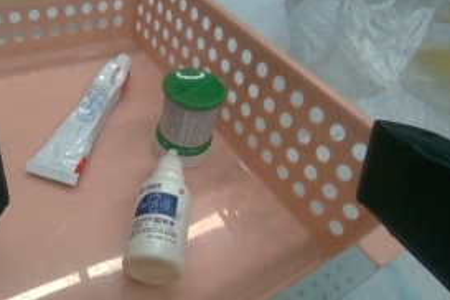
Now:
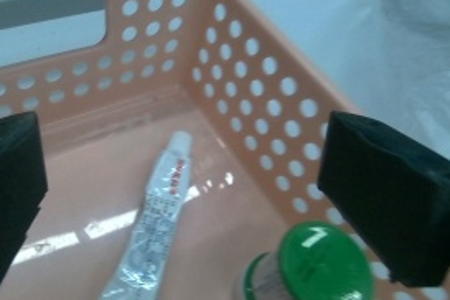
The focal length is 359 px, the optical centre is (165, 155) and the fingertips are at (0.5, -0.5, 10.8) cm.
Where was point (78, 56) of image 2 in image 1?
[50, 2]
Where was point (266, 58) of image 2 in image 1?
[180, 0]
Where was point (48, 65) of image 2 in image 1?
[30, 5]
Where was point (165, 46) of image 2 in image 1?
[114, 4]
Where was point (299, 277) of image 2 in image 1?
[175, 90]
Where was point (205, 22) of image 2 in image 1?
out of view
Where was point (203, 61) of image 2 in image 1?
[141, 14]
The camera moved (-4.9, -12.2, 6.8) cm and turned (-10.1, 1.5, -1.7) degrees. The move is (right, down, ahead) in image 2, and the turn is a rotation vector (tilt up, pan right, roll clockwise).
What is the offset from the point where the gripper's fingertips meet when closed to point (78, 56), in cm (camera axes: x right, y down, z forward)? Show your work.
Match in image 1: (50, 2)
Lens distortion: small
Corrected for the turn = (50, 2) rotated by (10.1, -1.5, 1.7) degrees = (33, -86)
Shift in y = -86 − 56 = -142 px
Pixels from centre = -86 − 155 = -241 px
Depth = (focal length × move down − pixels from centre × move ahead) / shift = (359 × (-12.2) − (-241) × 6.8) / (-142) = (-4379.8 − (-1638.8)) / (-142) = -2741 / (-142) = 19.3 cm
Right of the camera = (x − centre x) × depth / focal length = (78 − 165) × 19.3 / 359 = -4.7 cm
Down from the camera = (y − centre y) × depth / focal length = (56 − 155) × 19.3 / 359 = -5.3 cm
From the fingertips = (right, down, depth) − fingertips = (-4.7, -5.3, 19.3) − (0.5, -0.5, 10.8) = (-5.2, -4.8, 8.5) cm
Would closing now pinch that exact spot? no
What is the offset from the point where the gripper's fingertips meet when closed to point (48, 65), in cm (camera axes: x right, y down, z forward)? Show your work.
Match in image 1: (30, 5)
Lens distortion: small
Corrected for the turn = (30, 5) rotated by (10.1, -1.5, 1.7) degrees = (11, -83)
Shift in y = -83 − 65 = -148 px
Pixels from centre = -83 − 155 = -238 px
Depth = (focal length × move down − pixels from centre × move ahead) / shift = (359 × (-12.2) − (-238) × 6.8) / (-148) = (-4379.8 − (-1618.4)) / (-148) = -2761.4 / (-148) = 18.7 cm
Right of the camera = (x − centre x) × depth / focal length = (48 − 165) × 18.7 / 359 = -6.1 cm
Down from the camera = (y − centre y) × depth / focal length = (65 − 155) × 18.7 / 359 = -4.7 cm
From the fingertips = (right, down, depth) − fingertips = (-6.1, -4.7, 18.7) − (0.5, -0.5, 10.8) = (-6.6, -4.2, 7.9) cm
Would closing now pinch that exact spot? no
